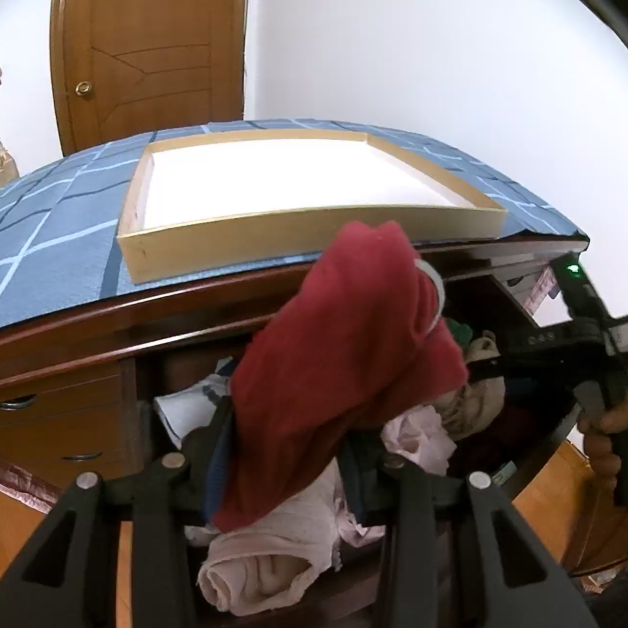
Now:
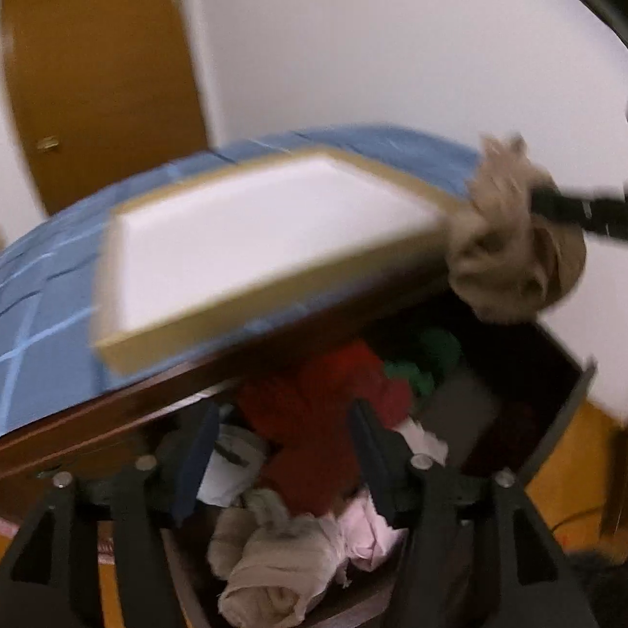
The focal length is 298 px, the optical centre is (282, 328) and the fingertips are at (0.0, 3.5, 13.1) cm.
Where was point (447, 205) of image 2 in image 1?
[477, 200]
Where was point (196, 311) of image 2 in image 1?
[239, 220]
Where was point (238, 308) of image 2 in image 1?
[277, 228]
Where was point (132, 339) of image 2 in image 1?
[161, 233]
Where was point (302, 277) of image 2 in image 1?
[342, 212]
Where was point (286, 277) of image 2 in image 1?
[328, 209]
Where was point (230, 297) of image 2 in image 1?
[272, 213]
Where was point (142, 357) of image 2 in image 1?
[162, 262]
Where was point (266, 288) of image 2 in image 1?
[307, 211]
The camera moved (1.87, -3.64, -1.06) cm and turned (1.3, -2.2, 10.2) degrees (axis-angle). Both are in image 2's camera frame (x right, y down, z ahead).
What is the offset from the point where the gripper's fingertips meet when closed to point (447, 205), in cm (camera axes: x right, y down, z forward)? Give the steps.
Same point in image 1: (477, 200)
Lens distortion: too large to triangulate
Depth ≈ 23.4 cm
Right of the camera ≈ 15.7 cm
Down from the camera ≈ -11.8 cm
Offset = (right, down, depth) - fingertips = (15.7, -11.8, 23.4) - (0.0, 3.5, 13.1) = (15.7, -15.3, 10.3) cm
Between the fingers? no
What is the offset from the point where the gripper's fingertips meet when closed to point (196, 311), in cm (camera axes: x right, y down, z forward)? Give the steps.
Same point in image 1: (239, 220)
Lens distortion: small
Without the rotation = (239, 220) rotated by (-1.3, 2.2, -10.2) degrees = (233, 236)
Shift in y = 236 - 311 = -75 px
Pixels from centre = 236 - 328 = -92 px
Depth = (focal length * move down - pixels from centre * move ahead) / shift = (298 * (-3.64) - (-92) * (-1.06)) / (-75) = (-1084.72 - 97.52) / (-75) = -1182.24 / (-75) = 15.8 cm
Right of the camera ≈ -4.7 cm
Down from the camera ≈ -0.9 cm
Offset = (right, down, depth) - fingertips = (-4.7, -0.9, 15.8) - (0.0, 3.5, 13.1) = (-4.7, -4.4, 2.7) cm
Between the fingers? no
